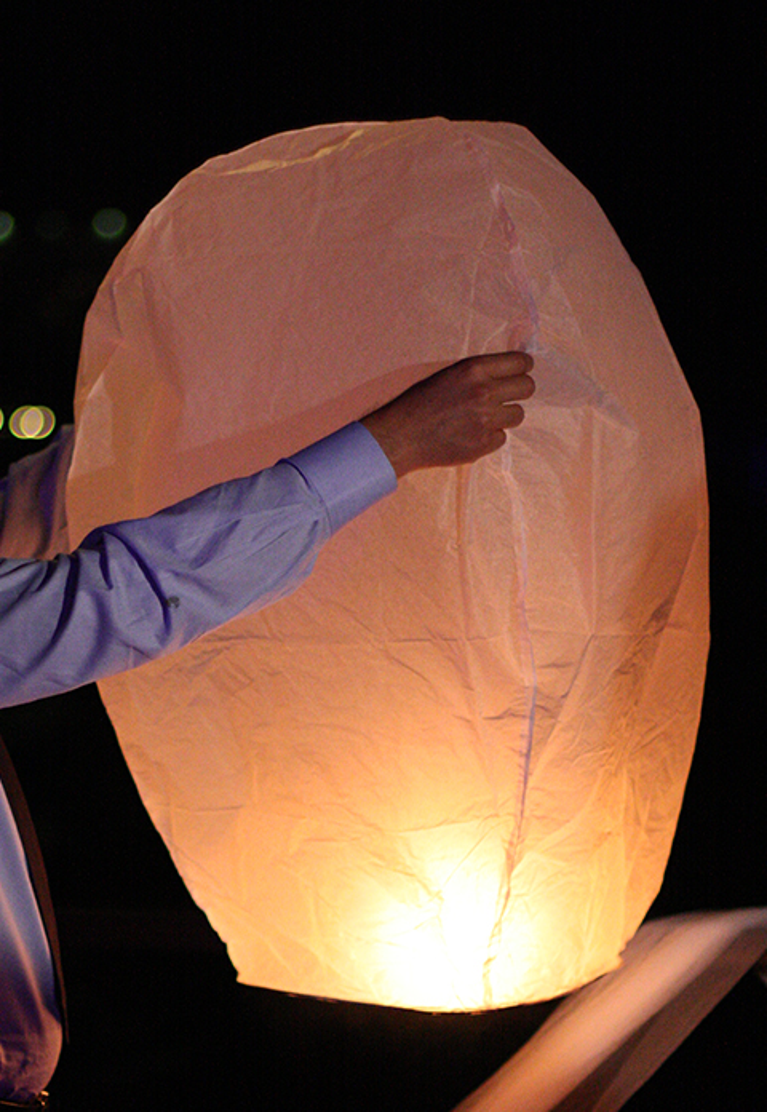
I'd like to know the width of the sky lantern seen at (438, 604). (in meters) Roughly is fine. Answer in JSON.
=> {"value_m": 0.6}
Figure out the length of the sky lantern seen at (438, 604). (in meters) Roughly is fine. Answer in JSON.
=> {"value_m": 0.8}
